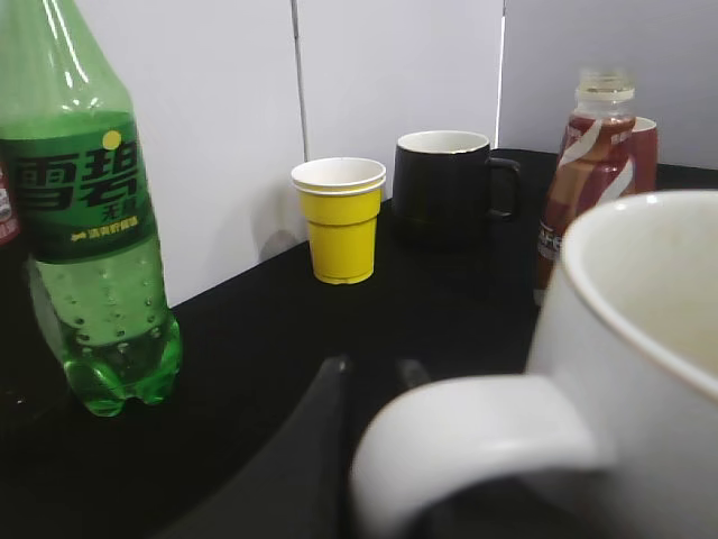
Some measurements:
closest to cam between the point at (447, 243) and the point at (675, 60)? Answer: The point at (447, 243).
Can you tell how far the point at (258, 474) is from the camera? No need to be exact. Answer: About 7 centimeters.
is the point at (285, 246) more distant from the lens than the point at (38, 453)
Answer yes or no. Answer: Yes.
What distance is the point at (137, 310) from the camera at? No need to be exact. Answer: About 28 centimeters.
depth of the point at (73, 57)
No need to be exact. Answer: About 24 centimeters.
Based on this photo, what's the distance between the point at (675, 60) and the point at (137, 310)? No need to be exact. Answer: About 66 centimeters.
